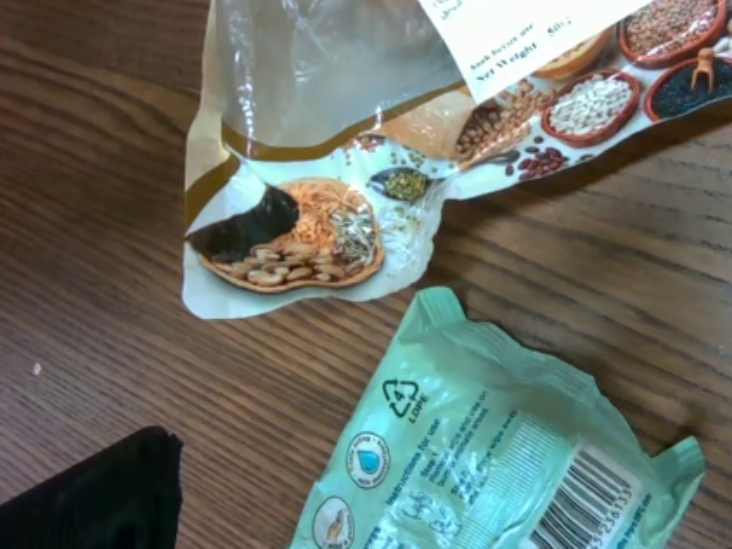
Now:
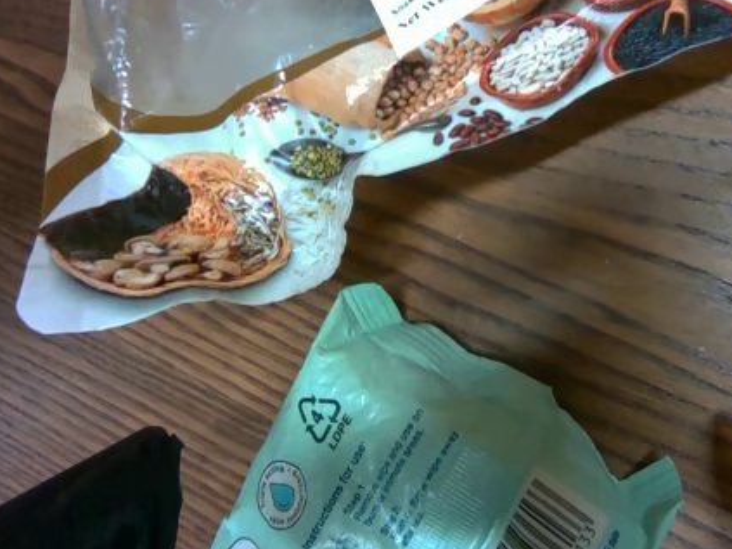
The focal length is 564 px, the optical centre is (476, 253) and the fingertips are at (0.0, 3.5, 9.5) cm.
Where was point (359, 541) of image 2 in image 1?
[433, 499]
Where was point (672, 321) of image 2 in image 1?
[696, 323]
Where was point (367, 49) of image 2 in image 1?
[451, 97]
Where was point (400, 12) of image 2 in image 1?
[478, 68]
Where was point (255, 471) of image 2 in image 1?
[344, 441]
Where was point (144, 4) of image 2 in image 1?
[266, 57]
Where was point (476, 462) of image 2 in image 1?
[532, 435]
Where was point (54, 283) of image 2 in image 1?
[206, 279]
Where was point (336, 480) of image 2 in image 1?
[415, 448]
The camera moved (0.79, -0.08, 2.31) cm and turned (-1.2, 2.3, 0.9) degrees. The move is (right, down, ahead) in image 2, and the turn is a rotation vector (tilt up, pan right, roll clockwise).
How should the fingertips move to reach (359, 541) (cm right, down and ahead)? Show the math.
Match in image 1: (433, 499)
Lens distortion: small
Without the rotation = (433, 499) rotated by (1.2, -2.3, -0.9) degrees = (414, 487)
Shift in x = 414 - 359 = 55 px
Pixels from centre = 414 - 476 = -62 px
Depth = (focal length × move right - pixels from centre × move ahead) / shift = (564 × 0.79 - (-62) × 2.31) / 55 = (445.56 - (-143.22)) / 55 = 588.78 / 55 = 10.7 cm
Right of the camera = (x - centre x) × depth / focal length = (359 - 476) × 10.7 / 564 = -2.2 cm
Down from the camera = (y - centre y) × depth / focal length = (541 - 253) × 10.7 / 564 = 5.5 cm
Offset = (right, down, depth) - fingertips = (-2.2, 5.5, 10.7) - (0.0, 3.5, 9.5) = (-2.2, 2.0, 1.2) cm
Would the fingertips close on that exact spot? no
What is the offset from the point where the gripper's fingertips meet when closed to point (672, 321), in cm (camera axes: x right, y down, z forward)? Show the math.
Match in image 1: (696, 323)
Lens distortion: small
Without the rotation = (696, 323) rotated by (1.2, -2.3, -0.9) degrees = (671, 307)
Shift in y = 307 - 321 = -14 px
Pixels from centre = 307 - 253 = 54 px
Depth = (focal length × move down - pixels from centre × move ahead) / shift = (564 × (-0.08) - 54 × 2.31) / (-14) = (-45.12 - 124.74) / (-14) = -169.86 / (-14) = 12.1 cm
Right of the camera = (x - centre x) × depth / focal length = (672 - 476) × 12.1 / 564 = 4.2 cm
Down from the camera = (y - centre y) × depth / focal length = (321 - 253) × 12.1 / 564 = 1.5 cm
Offset = (right, down, depth) - fingertips = (4.2, 1.5, 12.1) - (0.0, 3.5, 9.5) = (4.2, -2.0, 2.6) cm
Would the fingertips close on that exact spot? no
